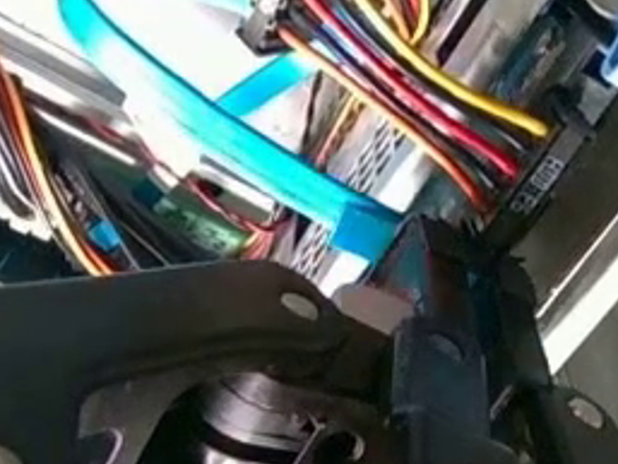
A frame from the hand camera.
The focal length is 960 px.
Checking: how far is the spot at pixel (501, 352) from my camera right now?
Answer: about 131 mm
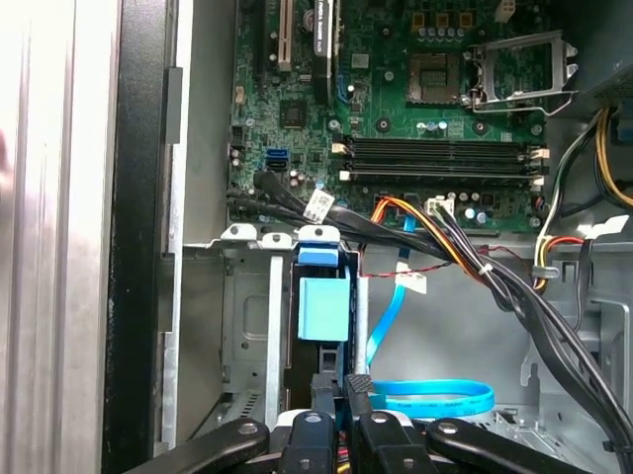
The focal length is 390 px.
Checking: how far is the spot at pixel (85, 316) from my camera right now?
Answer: about 332 mm
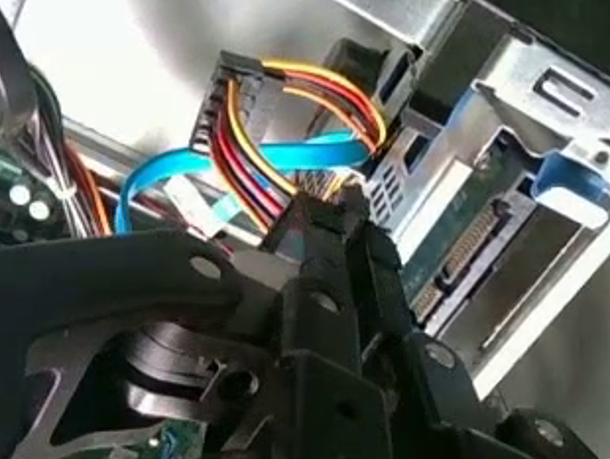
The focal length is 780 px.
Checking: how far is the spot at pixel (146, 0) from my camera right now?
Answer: about 310 mm
